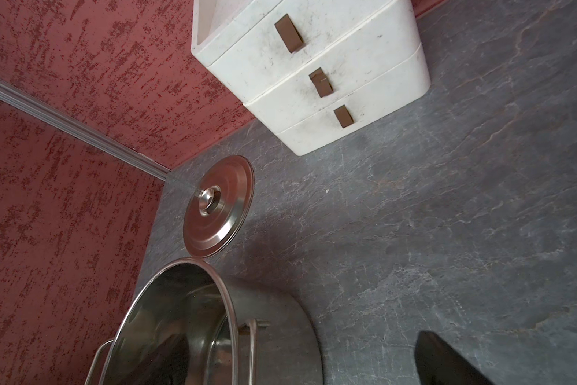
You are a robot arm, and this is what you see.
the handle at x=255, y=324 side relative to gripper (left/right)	left
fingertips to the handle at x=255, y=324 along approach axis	101 mm
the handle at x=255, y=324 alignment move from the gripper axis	left 43 mm / down 110 mm
